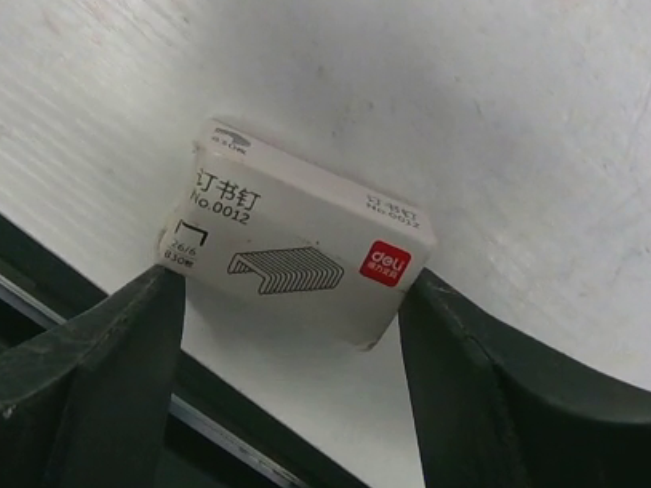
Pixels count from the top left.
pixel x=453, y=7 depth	4.8 in
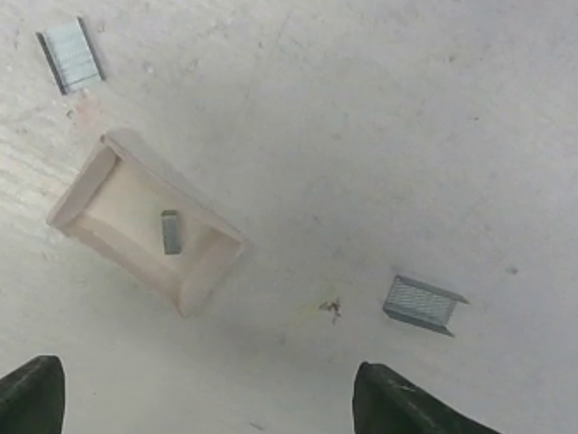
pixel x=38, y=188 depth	7.9 in
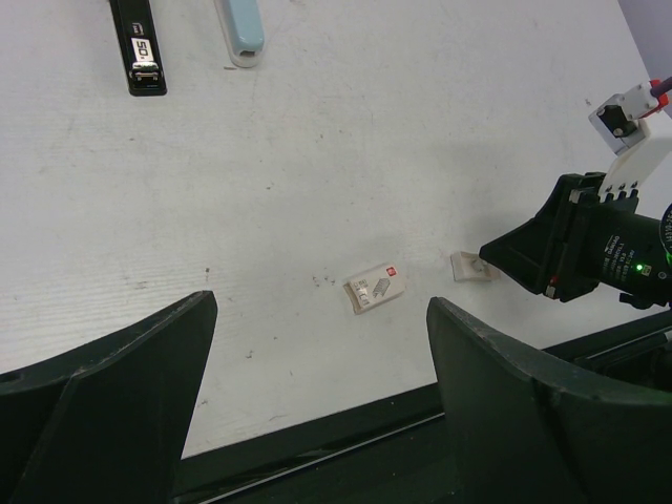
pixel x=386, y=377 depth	15.1 in
